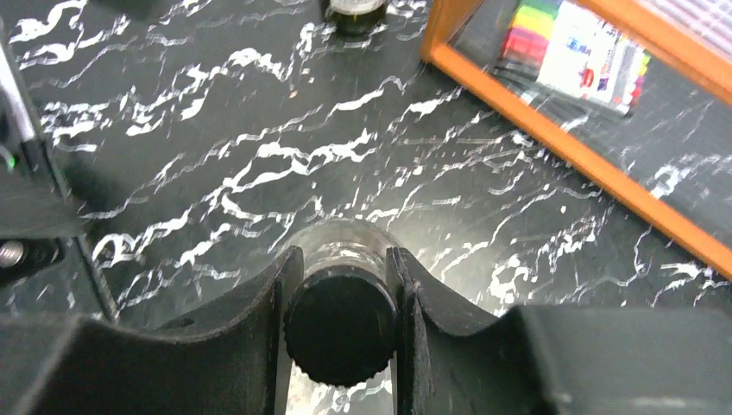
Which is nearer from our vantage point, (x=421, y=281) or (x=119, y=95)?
(x=421, y=281)

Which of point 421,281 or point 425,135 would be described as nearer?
point 421,281

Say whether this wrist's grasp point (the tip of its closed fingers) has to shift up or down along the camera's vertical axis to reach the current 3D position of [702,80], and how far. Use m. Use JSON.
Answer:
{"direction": "up", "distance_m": 0.095}

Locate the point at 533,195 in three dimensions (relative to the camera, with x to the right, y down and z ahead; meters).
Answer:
(0.163, -0.015, 0.364)

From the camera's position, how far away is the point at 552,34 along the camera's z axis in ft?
1.20

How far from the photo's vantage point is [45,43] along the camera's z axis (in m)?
0.38

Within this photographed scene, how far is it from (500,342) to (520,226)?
342mm

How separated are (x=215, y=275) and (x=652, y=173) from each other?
0.44 meters

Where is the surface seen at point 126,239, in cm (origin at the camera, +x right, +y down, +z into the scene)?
(-22.1, 2.6, 34.1)

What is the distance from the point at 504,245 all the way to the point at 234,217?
0.26m

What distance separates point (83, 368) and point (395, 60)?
1.312ft

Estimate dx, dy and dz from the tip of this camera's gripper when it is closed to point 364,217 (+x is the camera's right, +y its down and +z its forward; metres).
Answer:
(0.006, -0.012, 0.204)

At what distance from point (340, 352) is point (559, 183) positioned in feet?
1.15

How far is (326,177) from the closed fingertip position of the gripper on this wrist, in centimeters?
21.9

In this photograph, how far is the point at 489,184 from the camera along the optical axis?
0.36 metres

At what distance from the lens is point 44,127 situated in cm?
36.1

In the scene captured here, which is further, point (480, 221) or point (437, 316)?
point (480, 221)

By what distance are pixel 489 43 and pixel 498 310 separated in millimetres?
268

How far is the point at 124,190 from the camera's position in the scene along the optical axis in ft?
1.15

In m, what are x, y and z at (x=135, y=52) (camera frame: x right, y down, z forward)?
(-0.238, -0.164, 0.382)

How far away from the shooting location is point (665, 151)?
37.8 centimetres

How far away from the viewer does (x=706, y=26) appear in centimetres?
23.7

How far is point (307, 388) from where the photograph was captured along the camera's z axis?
0.32 m

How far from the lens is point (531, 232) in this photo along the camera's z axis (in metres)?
0.36

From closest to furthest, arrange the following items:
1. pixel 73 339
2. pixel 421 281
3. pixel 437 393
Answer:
1. pixel 73 339
2. pixel 437 393
3. pixel 421 281

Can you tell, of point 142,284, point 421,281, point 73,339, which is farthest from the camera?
point 142,284

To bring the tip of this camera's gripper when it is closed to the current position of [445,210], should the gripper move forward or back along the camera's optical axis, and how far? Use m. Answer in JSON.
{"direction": "forward", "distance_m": 0.208}
